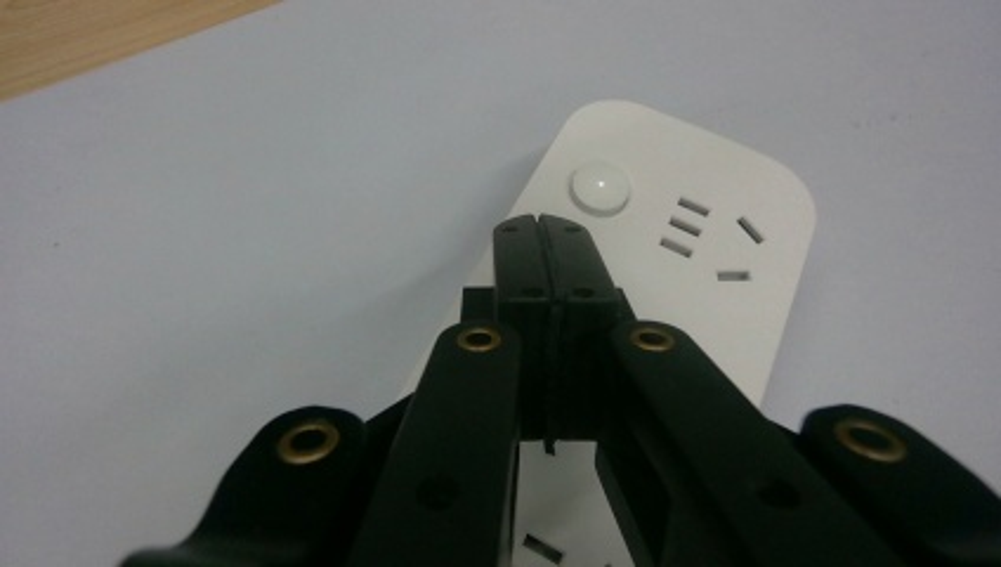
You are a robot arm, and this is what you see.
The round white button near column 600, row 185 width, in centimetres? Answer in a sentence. The physical width of the round white button near column 600, row 185 comes out to 1.4 centimetres.
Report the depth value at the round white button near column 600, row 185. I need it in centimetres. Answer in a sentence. Seen from the camera, the round white button near column 600, row 185 lies at a depth of 12.7 centimetres.
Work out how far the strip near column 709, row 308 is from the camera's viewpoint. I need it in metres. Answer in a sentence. Relative to the camera, the strip near column 709, row 308 sits at a depth of 0.116 metres.
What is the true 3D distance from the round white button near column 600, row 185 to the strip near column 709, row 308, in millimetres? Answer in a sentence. Measured point to point, the round white button near column 600, row 185 and the strip near column 709, row 308 are 39 millimetres apart.
